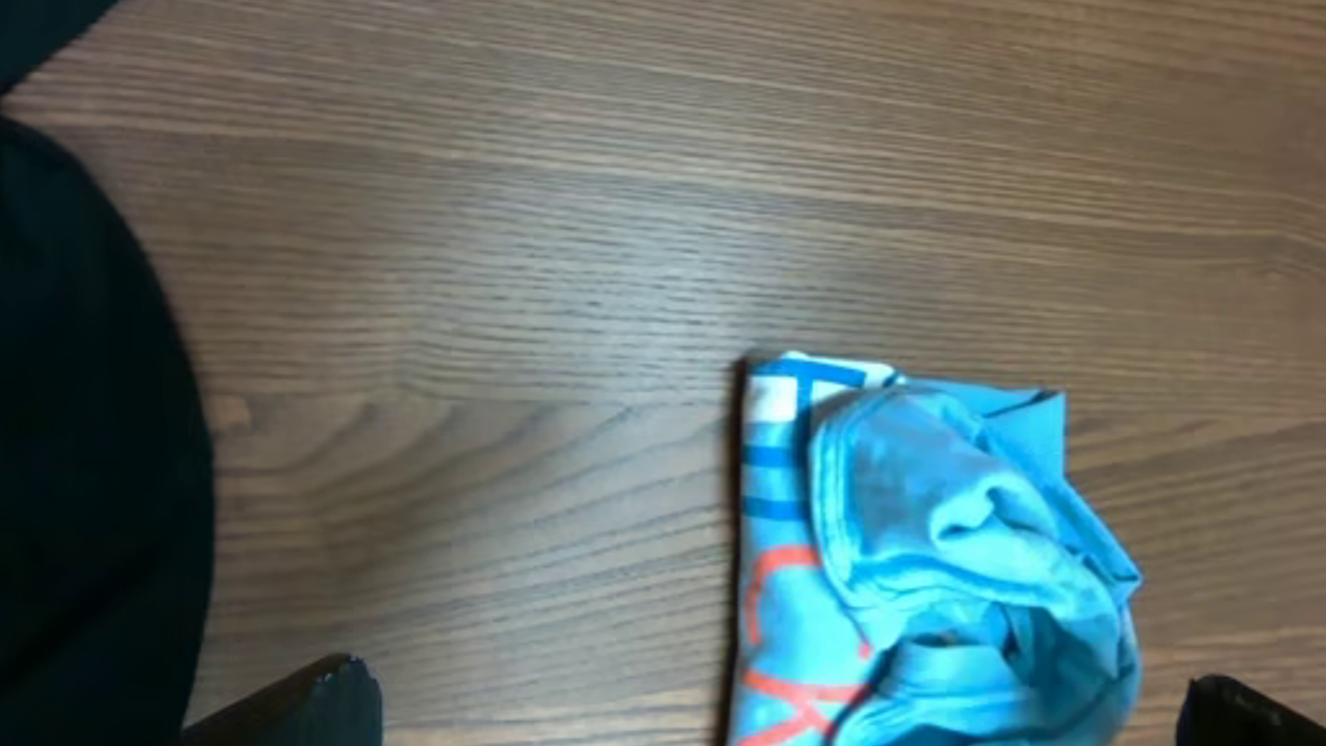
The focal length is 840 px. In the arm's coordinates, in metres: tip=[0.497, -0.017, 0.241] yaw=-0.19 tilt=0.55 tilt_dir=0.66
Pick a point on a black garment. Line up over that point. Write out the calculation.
Black garment: at (86, 458)
Spot straight below the gripper: (540, 463)
Error right in the picture ≈ -0.142 m
Error up in the picture ≈ 0.007 m
Picture right, in the arm's axes = (cos(yaw), sin(yaw)) = (cos(-0.19), sin(-0.19)) = (0.982, -0.189)
Picture up, in the arm's axes = (-sin(yaw), cos(yaw)) = (0.189, 0.982)
Move = error right * picture right + error up * picture up = -0.142 * (0.982, -0.189) + 0.007 * (0.189, 0.982) = (-0.138, 0.034) m
New position = tip + move = (0.497, -0.017) + (-0.138, 0.034) = (0.359, 0.017) m
Distance to move = sqrt((-0.138)^2 + 0.034^2) = 0.142 m
Lined up already (within 0.02 m)? 0.142 >= 0.02, so no
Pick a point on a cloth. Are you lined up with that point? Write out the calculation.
Cloth: at (940, 675)
Spot straight below the gripper: (540, 463)
Error right in the picture ≈ 0.150 m
Error up in the picture ≈ -0.085 m
Picture right, in the arm's axes = (cos(yaw), sin(yaw)) = (cos(-0.19), sin(-0.19)) = (0.982, -0.189)
Picture up, in the arm's axes = (-sin(yaw), cos(yaw)) = (0.189, 0.982)
Move = error right * picture right + error up * picture up = 0.150 * (0.982, -0.189) + (-0.085) * (0.189, 0.982) = (0.131, -0.112) m
New position = tip + move = (0.497, -0.017) + (0.131, -0.112) = (0.628, -0.129) m
Distance to move = sqrt(0.131^2 + (-0.112)^2) = 0.172 m
Lined up (within 0.02 m)? 0.172 >= 0.02, so no
